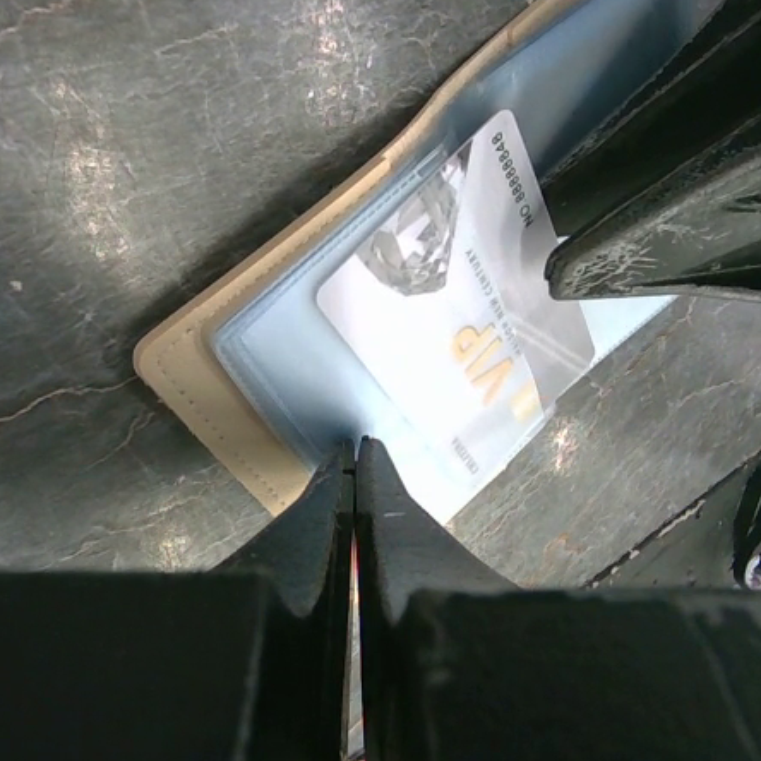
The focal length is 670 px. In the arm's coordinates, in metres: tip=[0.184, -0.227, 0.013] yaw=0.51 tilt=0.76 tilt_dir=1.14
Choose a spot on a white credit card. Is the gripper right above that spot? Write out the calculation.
White credit card: pixel (465, 309)
Where the gripper would land: (332, 443)
Offset right in the image ≈ 0.030 m
Offset up in the image ≈ 0.029 m
Image right, in the arm's axes = (cos(yaw), sin(yaw)) = (cos(0.51), sin(0.51)) = (0.873, 0.488)
Image up, in the arm's axes = (-sin(yaw), cos(yaw)) = (-0.488, 0.873)
Move = offset right × image right + offset up × image up = 0.030 × (0.873, 0.488) + 0.029 × (-0.488, 0.873) = (0.012, 0.040) m
Goal = tip + move = (0.184, -0.227) + (0.012, 0.040) = (0.196, -0.187) m
Length of the move = √(0.012² + 0.040²) = 0.042 m
Lined up (within 0.02 m)? 0.042 ≥ 0.02, so no
